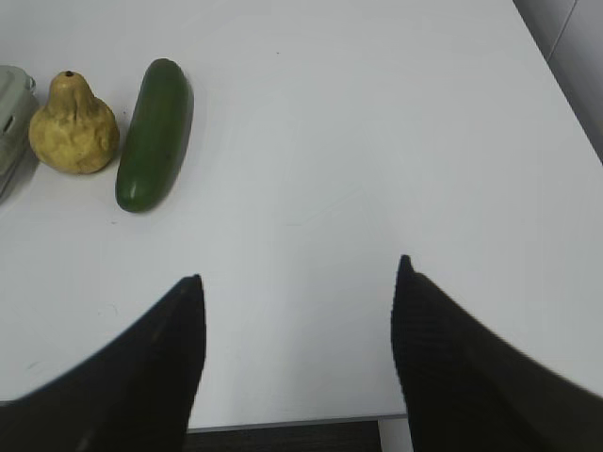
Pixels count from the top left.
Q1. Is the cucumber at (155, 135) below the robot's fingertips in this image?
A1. no

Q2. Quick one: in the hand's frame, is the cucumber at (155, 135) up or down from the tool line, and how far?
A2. 0.035 meters down

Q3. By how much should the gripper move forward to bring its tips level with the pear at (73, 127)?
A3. roughly 0.283 meters

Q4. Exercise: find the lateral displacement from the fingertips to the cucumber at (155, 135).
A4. 0.118 meters to the left

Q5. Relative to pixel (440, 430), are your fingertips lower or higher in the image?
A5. higher

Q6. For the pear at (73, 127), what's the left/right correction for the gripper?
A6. 0.181 meters to the left

